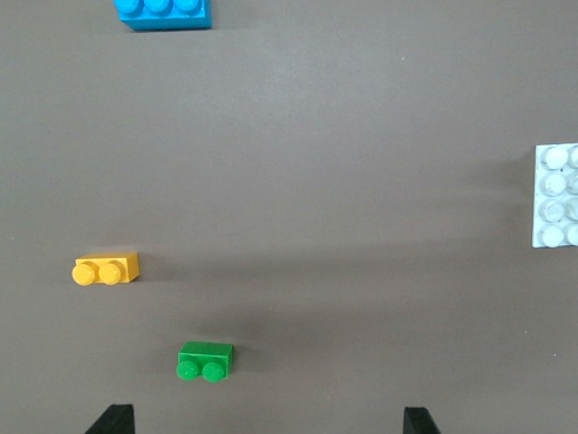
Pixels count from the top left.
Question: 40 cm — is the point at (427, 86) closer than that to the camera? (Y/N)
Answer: N

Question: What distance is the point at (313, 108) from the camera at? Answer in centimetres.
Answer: 55.4 cm

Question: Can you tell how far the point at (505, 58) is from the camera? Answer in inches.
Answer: 21.4 in

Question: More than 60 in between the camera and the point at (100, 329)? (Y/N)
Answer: N

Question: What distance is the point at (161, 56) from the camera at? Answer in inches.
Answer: 21.6 in

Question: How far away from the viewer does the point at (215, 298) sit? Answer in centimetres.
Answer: 58.8 cm

